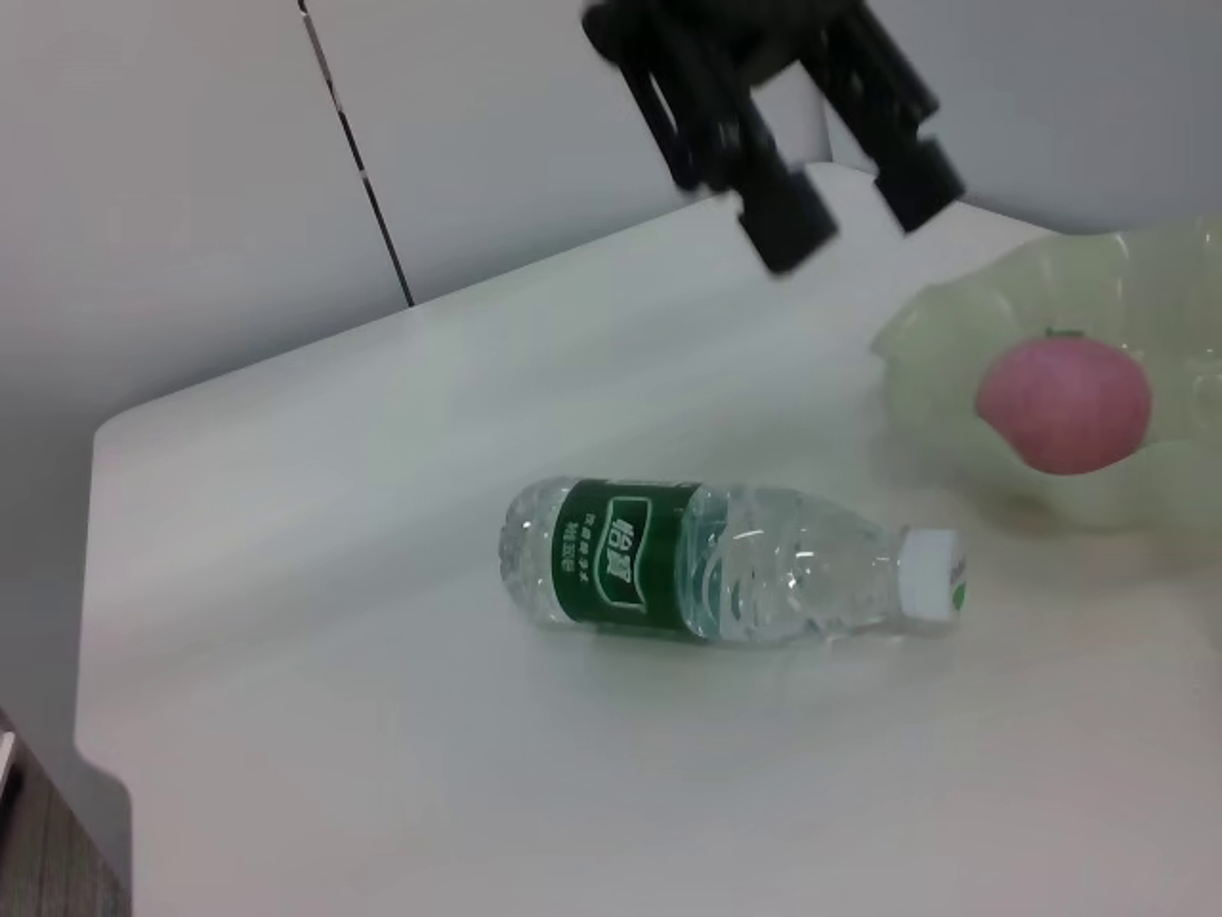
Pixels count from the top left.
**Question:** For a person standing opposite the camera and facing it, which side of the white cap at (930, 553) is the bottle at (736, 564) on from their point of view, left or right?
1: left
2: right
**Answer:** 2: right

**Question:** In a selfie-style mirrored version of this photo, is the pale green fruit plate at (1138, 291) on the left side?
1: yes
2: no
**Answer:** 1: yes

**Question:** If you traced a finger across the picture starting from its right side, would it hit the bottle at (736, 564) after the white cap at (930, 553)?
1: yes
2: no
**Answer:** 1: yes

